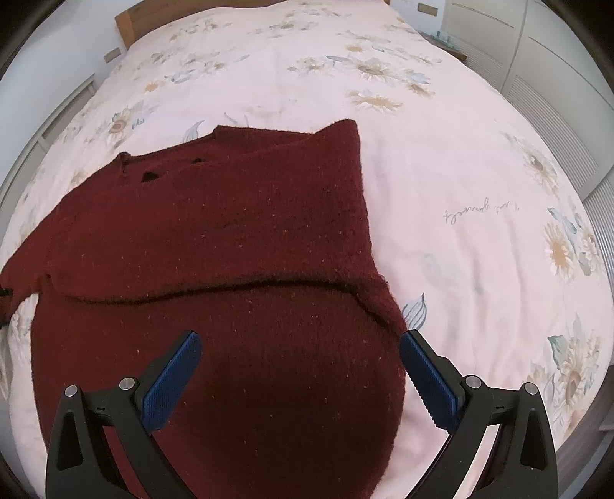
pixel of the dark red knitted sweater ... (230, 238)
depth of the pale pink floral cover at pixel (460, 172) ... 22.2 centimetres
